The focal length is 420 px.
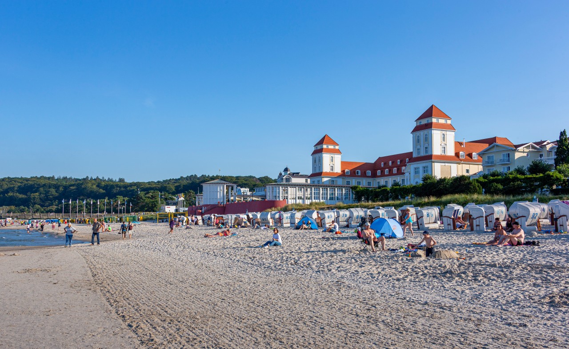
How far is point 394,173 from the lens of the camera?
70.5 m

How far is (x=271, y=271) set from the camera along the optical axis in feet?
37.9

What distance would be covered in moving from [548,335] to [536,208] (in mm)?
15099

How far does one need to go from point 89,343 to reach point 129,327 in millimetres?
781

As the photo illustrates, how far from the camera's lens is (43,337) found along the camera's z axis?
20.5 ft

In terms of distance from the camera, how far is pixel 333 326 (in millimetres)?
6371

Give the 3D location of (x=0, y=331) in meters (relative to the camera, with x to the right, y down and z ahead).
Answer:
(-4.42, 2.45, 6.60)

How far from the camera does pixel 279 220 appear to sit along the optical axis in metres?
31.8

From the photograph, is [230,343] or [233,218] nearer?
[230,343]

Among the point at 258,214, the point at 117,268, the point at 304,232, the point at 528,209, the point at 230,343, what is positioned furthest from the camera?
the point at 258,214

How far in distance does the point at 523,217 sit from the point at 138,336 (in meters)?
17.4

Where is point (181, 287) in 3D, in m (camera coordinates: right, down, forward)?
(-2.38, 2.60, 9.80)

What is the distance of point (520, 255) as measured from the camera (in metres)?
12.0

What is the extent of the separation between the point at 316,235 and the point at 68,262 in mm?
11520

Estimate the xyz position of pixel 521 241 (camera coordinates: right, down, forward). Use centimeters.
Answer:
(778, 219, 1393)

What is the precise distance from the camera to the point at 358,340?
5.64 meters

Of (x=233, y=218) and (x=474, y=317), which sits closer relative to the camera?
(x=474, y=317)

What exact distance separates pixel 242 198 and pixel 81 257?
55.0m

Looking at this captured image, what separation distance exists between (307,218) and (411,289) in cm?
1936

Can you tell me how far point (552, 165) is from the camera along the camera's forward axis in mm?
50625

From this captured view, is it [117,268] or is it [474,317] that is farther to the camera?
[117,268]

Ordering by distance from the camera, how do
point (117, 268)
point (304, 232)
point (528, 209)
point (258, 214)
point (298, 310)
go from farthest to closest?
point (258, 214) → point (304, 232) → point (528, 209) → point (117, 268) → point (298, 310)

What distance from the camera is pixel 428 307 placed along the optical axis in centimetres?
728
